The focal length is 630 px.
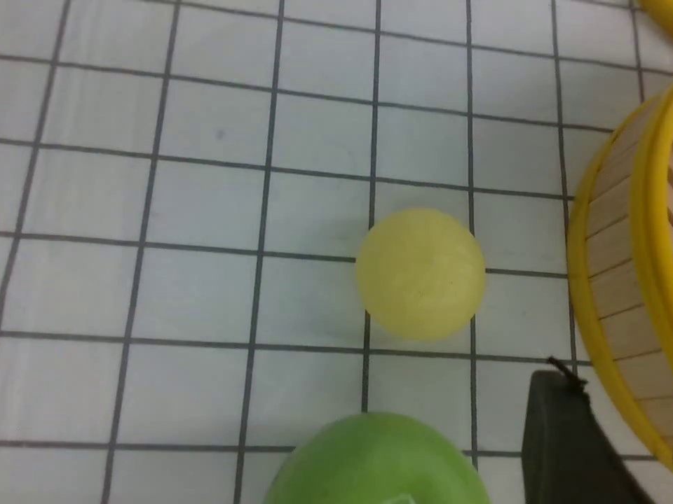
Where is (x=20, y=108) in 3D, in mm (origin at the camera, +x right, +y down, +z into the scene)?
(-137, -63, 289)

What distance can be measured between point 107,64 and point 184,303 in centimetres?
11.9

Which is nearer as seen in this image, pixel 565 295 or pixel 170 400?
pixel 170 400

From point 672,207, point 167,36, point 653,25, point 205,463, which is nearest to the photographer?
point 205,463

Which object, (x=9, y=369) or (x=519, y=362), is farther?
(x=519, y=362)

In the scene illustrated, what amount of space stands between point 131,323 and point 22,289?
0.146 ft

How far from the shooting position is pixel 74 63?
11.76 inches

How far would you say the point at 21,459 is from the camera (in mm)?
245

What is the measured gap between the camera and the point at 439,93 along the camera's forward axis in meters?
0.318

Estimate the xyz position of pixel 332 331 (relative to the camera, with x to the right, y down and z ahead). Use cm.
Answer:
(-0.2, 3.4, 27.3)

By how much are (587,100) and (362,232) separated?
0.145 metres

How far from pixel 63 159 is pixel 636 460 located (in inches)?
11.11

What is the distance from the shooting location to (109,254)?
27.3cm

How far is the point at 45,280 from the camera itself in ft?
0.874

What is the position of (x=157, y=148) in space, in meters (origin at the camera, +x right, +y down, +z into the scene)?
(-0.079, -0.046, 0.290)

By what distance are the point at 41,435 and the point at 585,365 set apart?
228mm

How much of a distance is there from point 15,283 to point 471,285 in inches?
7.23

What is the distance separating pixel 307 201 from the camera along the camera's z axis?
29.1 centimetres

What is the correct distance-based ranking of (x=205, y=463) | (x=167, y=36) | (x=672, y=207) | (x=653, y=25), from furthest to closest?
(x=653, y=25) > (x=167, y=36) > (x=672, y=207) > (x=205, y=463)

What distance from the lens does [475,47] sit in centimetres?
33.0

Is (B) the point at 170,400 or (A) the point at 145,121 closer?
(B) the point at 170,400

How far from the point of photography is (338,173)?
0.975ft

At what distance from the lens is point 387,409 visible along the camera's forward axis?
0.266 meters
